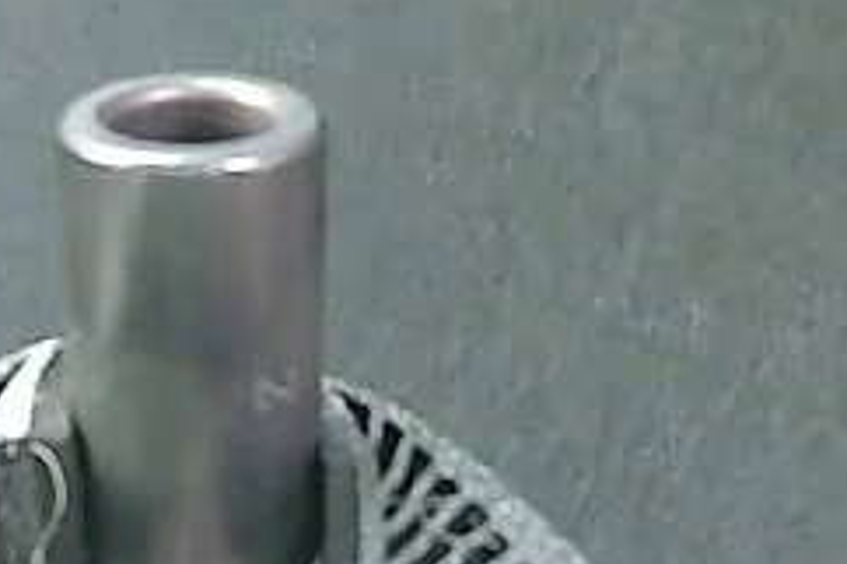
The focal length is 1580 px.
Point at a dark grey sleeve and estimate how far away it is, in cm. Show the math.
Location: (194, 264)
Opposite edges: (75, 341), (320, 341)
Size in the image = 320 - 75 = 245 px
Physical size: about 1.9 cm
Distance = focal length * physical size / size in the image = 1580 * 1.9 / 245 = 12.3 cm
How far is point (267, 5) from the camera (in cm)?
31.0
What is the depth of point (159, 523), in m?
0.121
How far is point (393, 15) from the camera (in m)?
0.307
